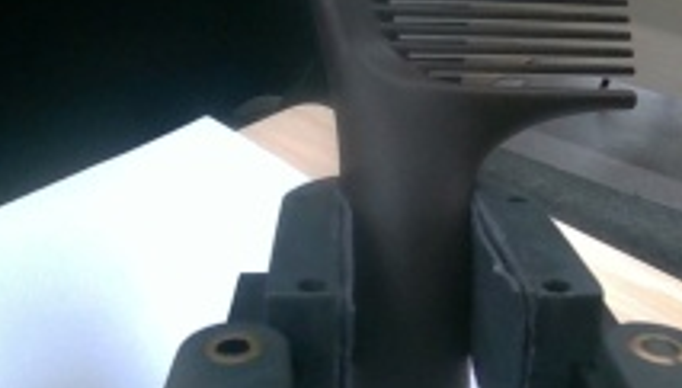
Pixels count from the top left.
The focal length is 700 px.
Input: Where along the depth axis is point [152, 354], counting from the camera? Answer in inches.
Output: Around 14.0 inches
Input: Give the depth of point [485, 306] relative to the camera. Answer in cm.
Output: Around 8.9 centimeters
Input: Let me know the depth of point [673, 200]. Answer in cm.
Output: Around 156.2 centimeters
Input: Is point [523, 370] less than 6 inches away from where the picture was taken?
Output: Yes
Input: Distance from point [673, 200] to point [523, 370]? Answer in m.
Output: Around 1.654 meters
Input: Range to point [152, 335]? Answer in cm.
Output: Around 36.6 centimeters
